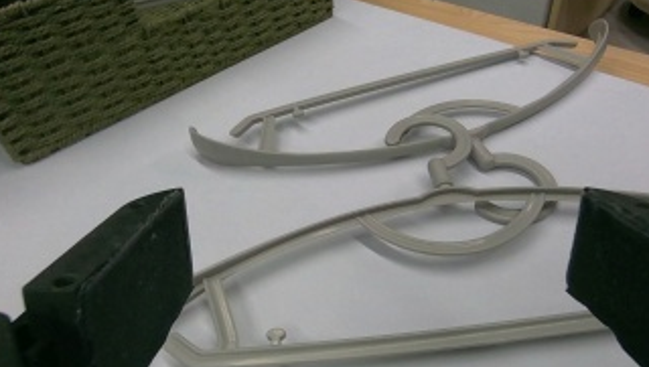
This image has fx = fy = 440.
camera to the point at [487, 29] distance pls
Give it in cm.
Answer:
about 50.7 cm
what is distance of the point at [392, 313] to the camera
Give it in cm.
Answer:
about 24.9 cm
Please tell me the depth of the point at [309, 319] as seen from the camera. Give it in cm.
Answer:
about 25.4 cm
